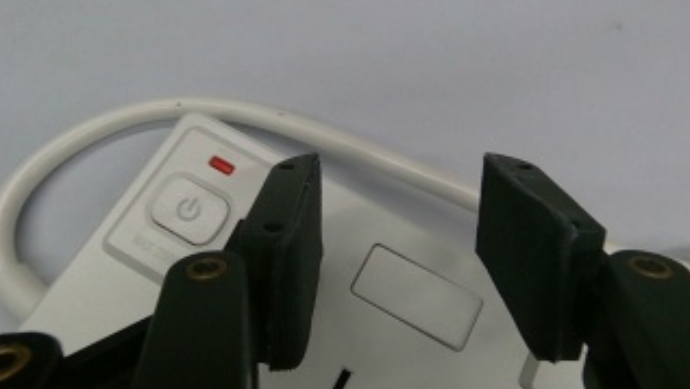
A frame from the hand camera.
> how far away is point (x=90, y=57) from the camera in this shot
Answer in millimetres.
It's roughly 162 mm from the lens.
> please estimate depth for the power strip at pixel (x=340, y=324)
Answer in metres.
Maybe 0.109 m.
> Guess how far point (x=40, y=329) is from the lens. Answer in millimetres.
Approximately 110 mm.
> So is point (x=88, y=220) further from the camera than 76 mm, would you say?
Yes
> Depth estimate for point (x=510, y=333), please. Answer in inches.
Estimated at 4.2 in.
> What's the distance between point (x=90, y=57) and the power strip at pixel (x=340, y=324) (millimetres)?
I get 125 mm.
